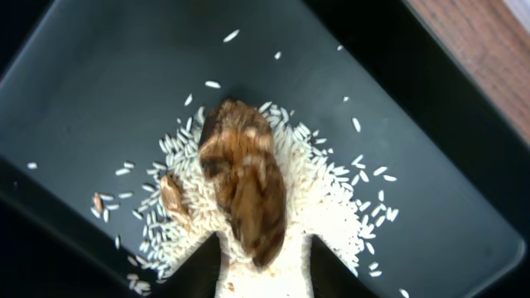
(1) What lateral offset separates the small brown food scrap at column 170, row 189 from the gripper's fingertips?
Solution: 44 millimeters left.
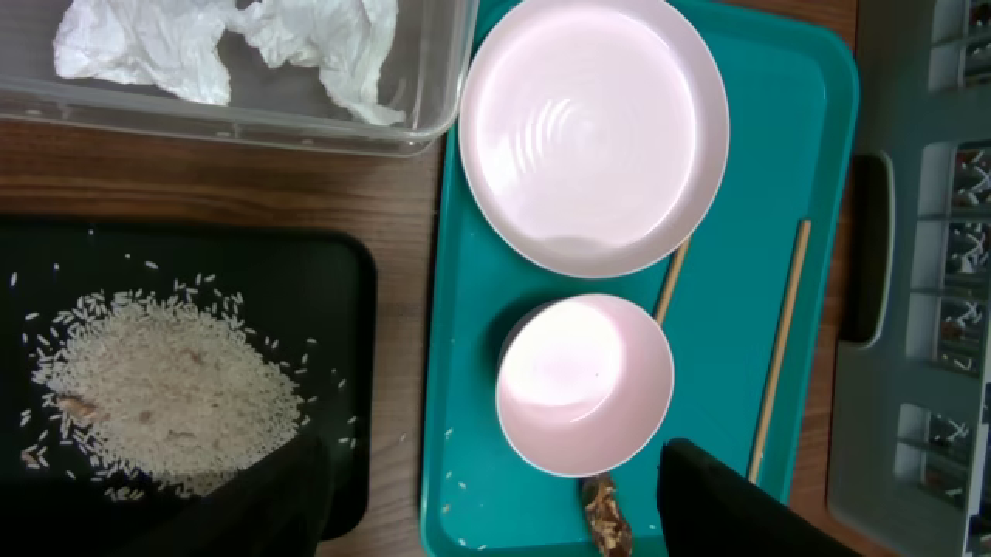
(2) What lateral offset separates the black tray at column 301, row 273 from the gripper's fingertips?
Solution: 121 millimeters left.
